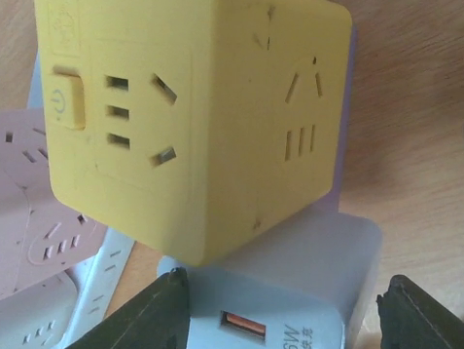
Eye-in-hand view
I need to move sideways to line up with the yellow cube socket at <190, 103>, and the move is 0.7 inches left.
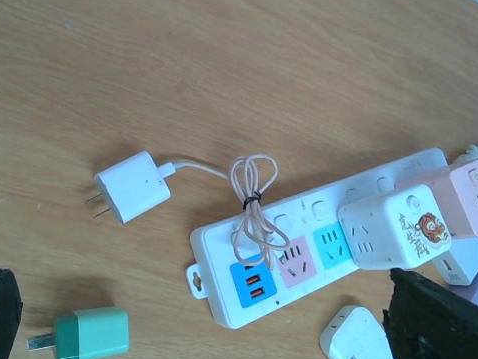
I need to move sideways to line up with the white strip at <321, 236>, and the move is 4.0 inches right.
